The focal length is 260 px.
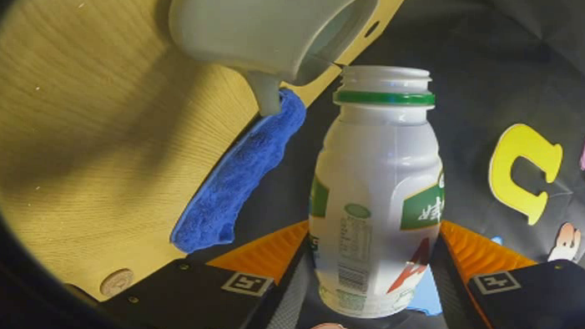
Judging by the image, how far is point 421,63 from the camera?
20.02 inches

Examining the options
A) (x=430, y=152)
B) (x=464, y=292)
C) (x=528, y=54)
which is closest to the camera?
(x=464, y=292)

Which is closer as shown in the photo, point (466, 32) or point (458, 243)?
point (458, 243)

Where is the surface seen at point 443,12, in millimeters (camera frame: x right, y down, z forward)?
(349, -428, 425)

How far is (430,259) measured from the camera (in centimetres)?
10.9

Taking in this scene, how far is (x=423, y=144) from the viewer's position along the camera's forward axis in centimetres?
8.6

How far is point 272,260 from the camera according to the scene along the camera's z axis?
0.347 ft

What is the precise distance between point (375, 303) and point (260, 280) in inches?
2.76

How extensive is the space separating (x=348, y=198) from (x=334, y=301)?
0.082m

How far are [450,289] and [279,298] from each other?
6.7 centimetres

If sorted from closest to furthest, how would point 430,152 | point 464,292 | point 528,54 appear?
point 464,292
point 430,152
point 528,54

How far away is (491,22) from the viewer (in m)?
0.378

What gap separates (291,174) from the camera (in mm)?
518

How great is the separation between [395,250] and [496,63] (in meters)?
0.651

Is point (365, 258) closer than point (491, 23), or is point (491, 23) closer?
point (365, 258)

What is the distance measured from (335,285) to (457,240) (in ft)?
0.221

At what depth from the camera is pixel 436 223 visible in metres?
0.098

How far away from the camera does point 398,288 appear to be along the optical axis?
0.345ft

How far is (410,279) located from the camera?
0.342 feet

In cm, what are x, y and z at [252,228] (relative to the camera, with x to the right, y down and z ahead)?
(-8.9, 15.0, 50.5)

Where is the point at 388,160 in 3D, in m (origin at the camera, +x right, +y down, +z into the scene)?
(0.034, -0.001, 0.085)

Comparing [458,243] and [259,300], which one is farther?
[458,243]

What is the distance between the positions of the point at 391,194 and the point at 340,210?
2.2cm
